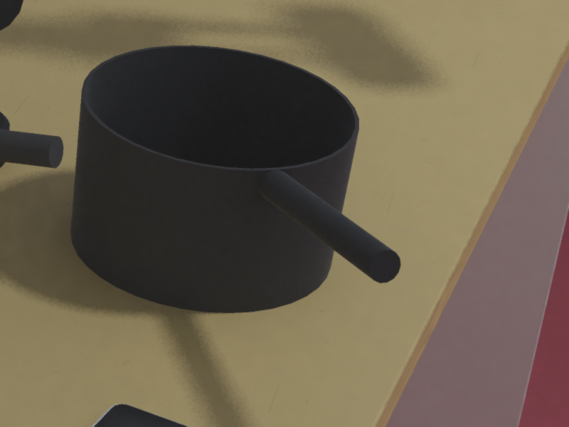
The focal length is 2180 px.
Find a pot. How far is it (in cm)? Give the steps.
Pixel: (213, 211)
Edge pixels: (76, 169), (346, 189)
Size in pixels = sqrt((346 - 76)**2 + (189 - 169)**2) = 271 px
Actual size ~ 19.4 cm
Depth = focal length * actual size / size in pixels = 2180 * 19.4 / 271 = 156.1 cm
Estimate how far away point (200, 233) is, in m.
1.497
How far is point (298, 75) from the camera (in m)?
1.635
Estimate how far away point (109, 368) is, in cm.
144.7
